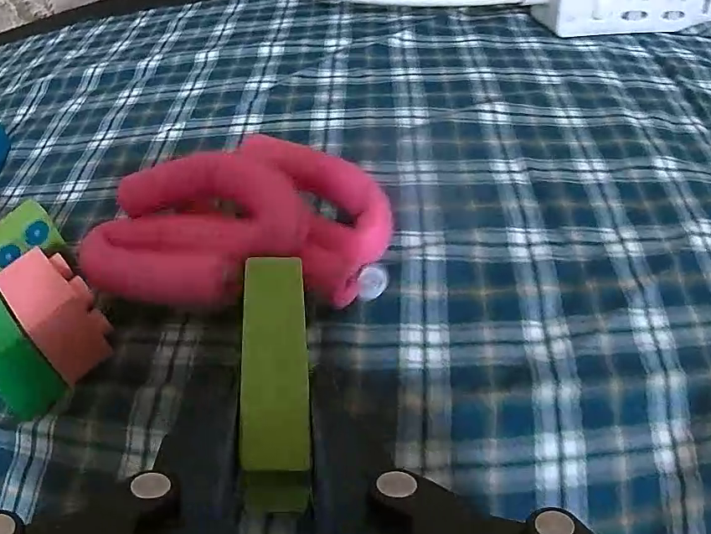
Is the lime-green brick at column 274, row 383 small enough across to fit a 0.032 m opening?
yep
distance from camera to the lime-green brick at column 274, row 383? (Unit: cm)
approximately 11 cm
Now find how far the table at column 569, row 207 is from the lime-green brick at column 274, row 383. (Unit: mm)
approximately 134 mm
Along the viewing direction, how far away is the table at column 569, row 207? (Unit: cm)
approximately 17 cm
